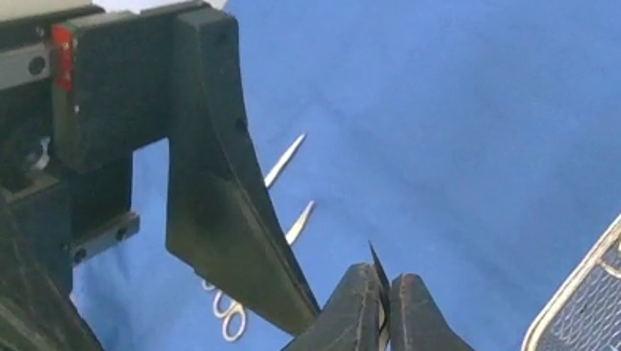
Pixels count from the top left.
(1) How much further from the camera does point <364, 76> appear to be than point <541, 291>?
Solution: 18.9 centimetres more distance.
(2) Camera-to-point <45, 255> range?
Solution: 23.0 centimetres, roughly.
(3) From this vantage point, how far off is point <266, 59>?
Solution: Roughly 68.4 centimetres from the viewpoint.
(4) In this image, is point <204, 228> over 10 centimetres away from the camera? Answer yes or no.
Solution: Yes
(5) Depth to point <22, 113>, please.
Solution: 21.9 centimetres from the camera.
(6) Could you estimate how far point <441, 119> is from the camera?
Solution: Its depth is about 48.1 centimetres.
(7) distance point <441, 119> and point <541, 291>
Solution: About 15.5 centimetres apart.
